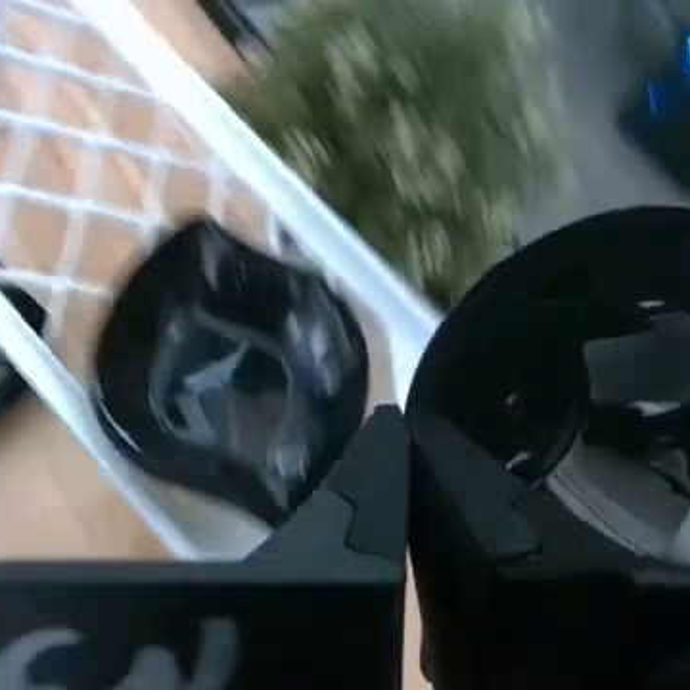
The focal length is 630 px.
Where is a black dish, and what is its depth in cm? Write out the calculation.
Position in the image: (225, 317)
Edge pixels: (174, 481), (286, 265)
Span in the image = sqrt((286 - 174)^2 + (481 - 265)^2) = 243 px
True span: about 7.7 cm
Distance from the camera = focal length * true span / span in the image = 630 * 7.7 / 243 = 20.0 cm
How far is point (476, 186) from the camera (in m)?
0.290
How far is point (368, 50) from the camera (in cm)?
27.4
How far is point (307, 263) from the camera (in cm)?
26.4
